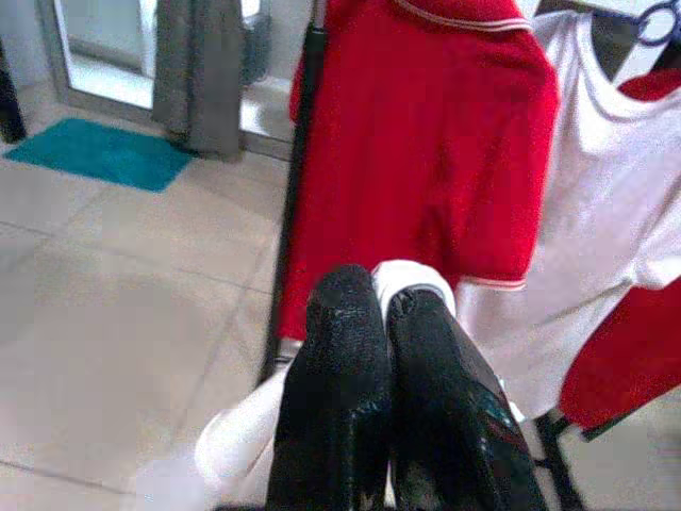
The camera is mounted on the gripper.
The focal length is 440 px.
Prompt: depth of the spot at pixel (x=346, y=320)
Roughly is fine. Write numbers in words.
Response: Seven centimetres.

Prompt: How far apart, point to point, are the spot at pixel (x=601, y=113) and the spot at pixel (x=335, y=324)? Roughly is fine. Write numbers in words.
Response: Fifty-two centimetres.

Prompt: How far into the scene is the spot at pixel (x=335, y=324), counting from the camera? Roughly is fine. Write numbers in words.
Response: Seven centimetres.

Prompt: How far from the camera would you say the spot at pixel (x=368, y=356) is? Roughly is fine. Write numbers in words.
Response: Six centimetres.

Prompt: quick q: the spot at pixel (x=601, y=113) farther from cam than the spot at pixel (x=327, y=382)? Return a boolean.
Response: True

